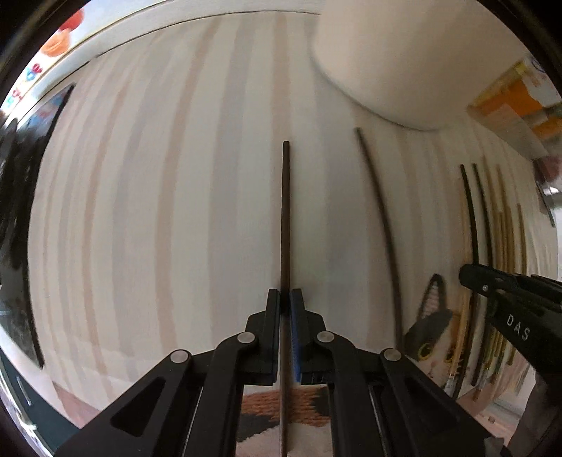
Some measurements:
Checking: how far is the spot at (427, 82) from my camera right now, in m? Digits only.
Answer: 0.103
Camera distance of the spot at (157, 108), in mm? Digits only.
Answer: 143
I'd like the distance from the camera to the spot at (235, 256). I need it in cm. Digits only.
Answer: 13.9
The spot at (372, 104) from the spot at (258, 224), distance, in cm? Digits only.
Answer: 13.5
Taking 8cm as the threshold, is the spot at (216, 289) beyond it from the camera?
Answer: yep
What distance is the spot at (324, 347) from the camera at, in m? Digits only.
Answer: 0.072
